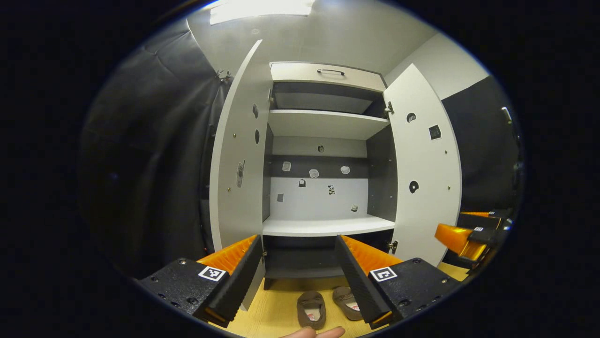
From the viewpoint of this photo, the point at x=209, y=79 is 652 mm away.
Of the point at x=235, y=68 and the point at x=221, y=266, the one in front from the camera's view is the point at x=221, y=266.
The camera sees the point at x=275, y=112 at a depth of 497 mm.
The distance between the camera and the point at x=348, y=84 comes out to 492 mm.
